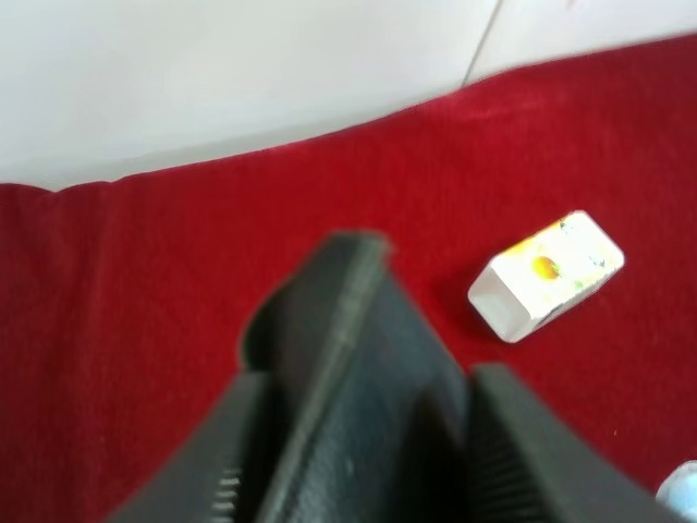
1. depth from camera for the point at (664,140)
About 47.6 cm.
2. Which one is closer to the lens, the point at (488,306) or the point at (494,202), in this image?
The point at (488,306).
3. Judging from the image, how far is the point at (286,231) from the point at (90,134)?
About 12.0 cm.
